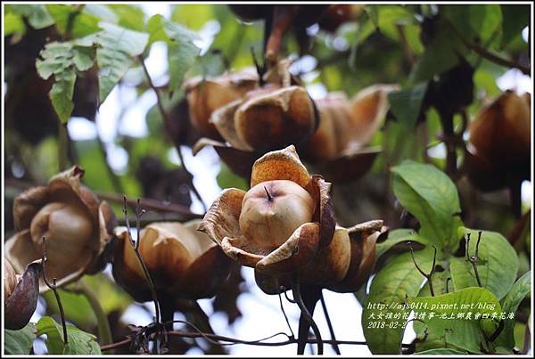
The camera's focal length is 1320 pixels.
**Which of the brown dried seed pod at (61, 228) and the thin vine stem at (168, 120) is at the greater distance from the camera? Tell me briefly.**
The thin vine stem is the farther one.

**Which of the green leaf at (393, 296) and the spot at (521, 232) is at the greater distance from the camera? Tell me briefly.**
The spot at (521, 232) is the farther one.

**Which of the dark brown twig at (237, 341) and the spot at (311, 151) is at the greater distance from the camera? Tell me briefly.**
The spot at (311, 151) is the farther one.

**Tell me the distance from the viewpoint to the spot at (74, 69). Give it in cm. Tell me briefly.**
Its depth is about 63.5 centimeters.

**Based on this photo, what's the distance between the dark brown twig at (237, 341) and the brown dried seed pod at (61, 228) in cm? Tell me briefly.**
I get 11.7 centimeters.

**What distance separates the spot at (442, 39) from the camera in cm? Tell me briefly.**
Looks like 71.9 centimeters.

